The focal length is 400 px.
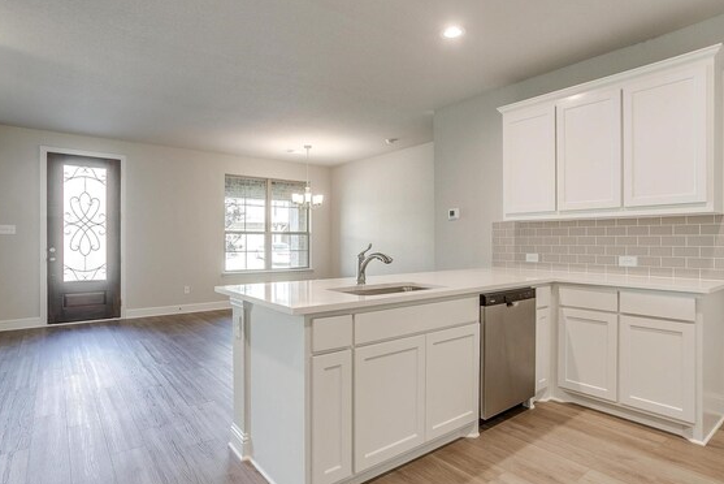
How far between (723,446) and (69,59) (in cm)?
532

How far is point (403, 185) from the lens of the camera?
6.83 meters

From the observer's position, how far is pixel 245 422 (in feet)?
7.10

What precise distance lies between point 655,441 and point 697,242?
53.7 inches

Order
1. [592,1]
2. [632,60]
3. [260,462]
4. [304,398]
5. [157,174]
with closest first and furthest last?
[304,398] → [260,462] → [592,1] → [632,60] → [157,174]

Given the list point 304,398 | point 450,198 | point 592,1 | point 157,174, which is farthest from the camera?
point 157,174

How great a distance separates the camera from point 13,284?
17.3ft

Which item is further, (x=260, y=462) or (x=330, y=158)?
(x=330, y=158)

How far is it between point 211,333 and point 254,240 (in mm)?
2647

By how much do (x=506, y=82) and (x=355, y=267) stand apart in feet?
15.3

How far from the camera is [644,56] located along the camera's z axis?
3078mm

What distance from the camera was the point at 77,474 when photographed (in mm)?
2016

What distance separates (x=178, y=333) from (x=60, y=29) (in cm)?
348

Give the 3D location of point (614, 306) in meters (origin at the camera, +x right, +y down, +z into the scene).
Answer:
(1.64, 0.42, 2.63)

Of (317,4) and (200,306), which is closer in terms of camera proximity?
(317,4)

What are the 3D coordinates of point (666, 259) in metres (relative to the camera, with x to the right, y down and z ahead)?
(2.17, 0.13, 2.88)

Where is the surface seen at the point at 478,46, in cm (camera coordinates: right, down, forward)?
(91, -151, 315)

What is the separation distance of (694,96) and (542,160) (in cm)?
97

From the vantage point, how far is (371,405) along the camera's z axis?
187 centimetres

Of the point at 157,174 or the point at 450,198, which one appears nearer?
the point at 450,198

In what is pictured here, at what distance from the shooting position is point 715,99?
2.49 metres

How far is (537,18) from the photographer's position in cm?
277

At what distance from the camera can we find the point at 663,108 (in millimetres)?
2618
